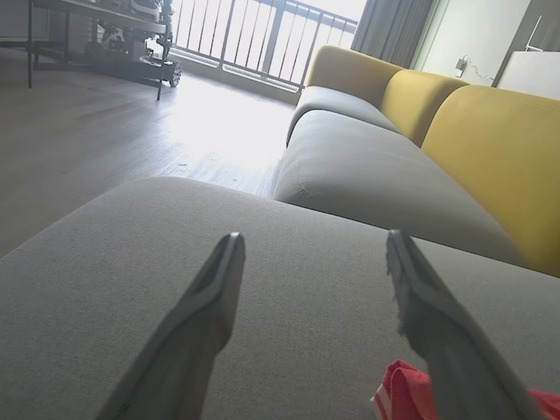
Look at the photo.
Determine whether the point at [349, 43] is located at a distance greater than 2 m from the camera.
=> Yes
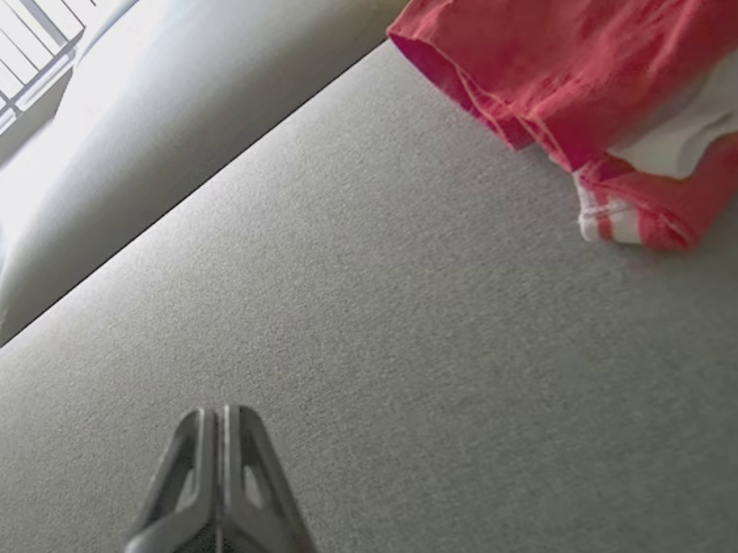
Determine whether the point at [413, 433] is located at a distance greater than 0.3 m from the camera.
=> No
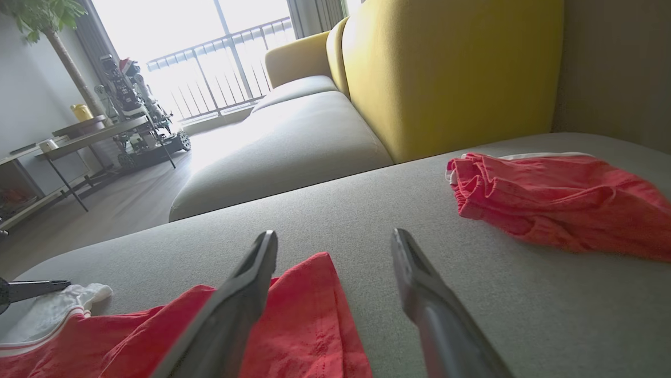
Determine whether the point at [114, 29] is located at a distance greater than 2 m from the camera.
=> Yes
